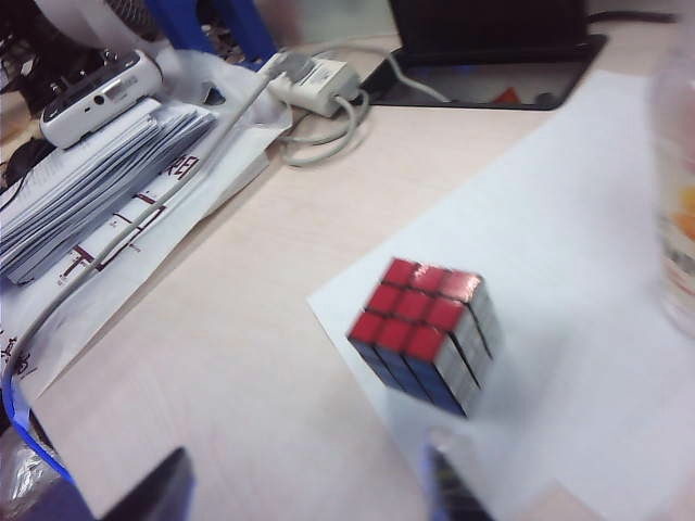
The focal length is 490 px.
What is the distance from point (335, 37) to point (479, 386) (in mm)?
648

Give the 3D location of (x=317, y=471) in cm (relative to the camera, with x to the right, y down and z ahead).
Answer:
(-2.1, 12.5, 29.1)

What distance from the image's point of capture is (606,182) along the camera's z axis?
344mm

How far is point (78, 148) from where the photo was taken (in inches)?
25.28

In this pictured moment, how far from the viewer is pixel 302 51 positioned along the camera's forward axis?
791 mm

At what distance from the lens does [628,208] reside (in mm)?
321

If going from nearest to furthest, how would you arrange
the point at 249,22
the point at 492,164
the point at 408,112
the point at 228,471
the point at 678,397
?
the point at 678,397
the point at 228,471
the point at 492,164
the point at 408,112
the point at 249,22

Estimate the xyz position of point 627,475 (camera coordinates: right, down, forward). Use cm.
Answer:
(12.4, 9.8, 22.4)

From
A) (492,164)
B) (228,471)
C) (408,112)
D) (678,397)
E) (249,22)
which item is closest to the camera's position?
(678,397)

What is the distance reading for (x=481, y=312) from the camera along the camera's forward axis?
0.266 meters

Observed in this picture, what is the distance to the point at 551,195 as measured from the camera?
1.169 ft

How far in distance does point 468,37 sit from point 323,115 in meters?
0.185

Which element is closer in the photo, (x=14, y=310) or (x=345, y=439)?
(x=345, y=439)

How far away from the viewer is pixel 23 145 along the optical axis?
30.81 inches

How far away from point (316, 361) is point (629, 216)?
227 mm

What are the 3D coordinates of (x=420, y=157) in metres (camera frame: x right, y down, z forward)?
(0.062, -0.094, 0.457)

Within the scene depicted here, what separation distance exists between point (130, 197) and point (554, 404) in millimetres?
525

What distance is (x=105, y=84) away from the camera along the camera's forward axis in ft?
2.096

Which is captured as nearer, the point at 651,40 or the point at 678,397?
the point at 678,397

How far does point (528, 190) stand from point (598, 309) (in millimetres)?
119

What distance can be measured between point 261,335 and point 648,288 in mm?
267

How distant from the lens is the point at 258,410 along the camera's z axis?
0.341 meters

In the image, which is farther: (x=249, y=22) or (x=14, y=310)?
(x=249, y=22)
